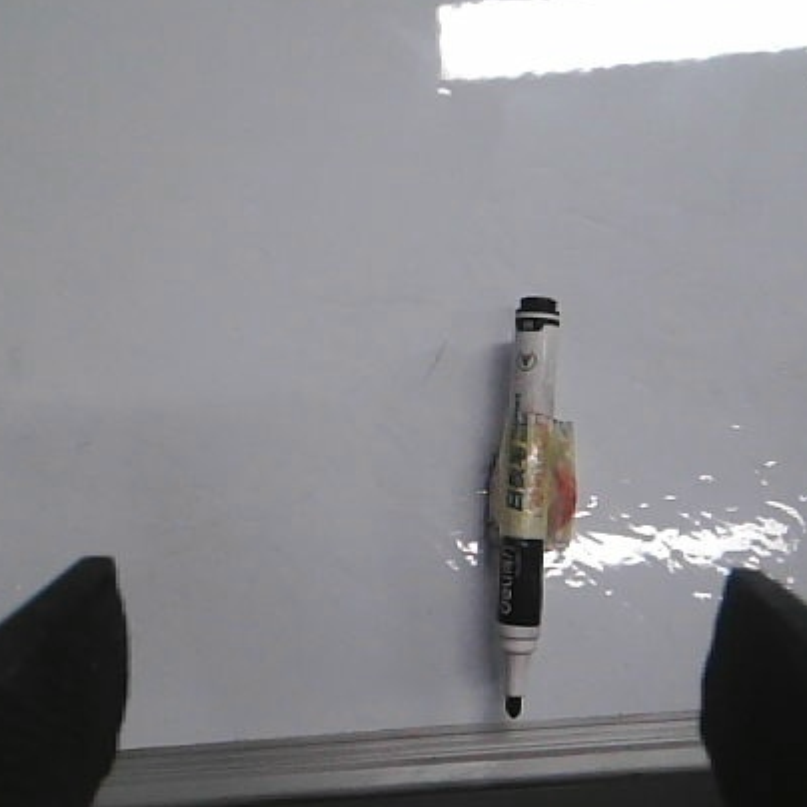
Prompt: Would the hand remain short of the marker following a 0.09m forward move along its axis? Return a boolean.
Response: true

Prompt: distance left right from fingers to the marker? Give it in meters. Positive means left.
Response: -0.036

